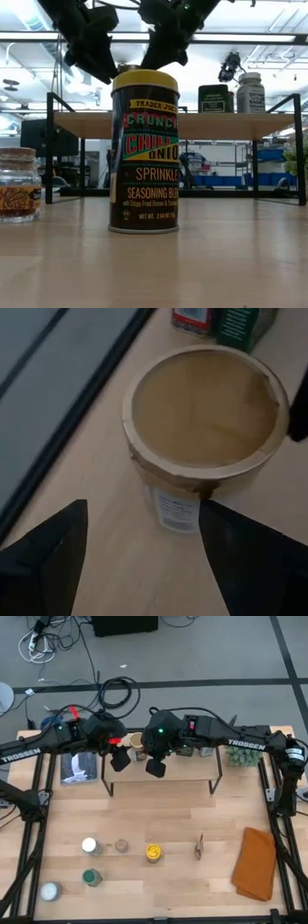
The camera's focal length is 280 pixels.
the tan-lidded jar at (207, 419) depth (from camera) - 10.5 centimeters
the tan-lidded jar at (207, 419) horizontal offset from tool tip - Right by 2.3 centimeters
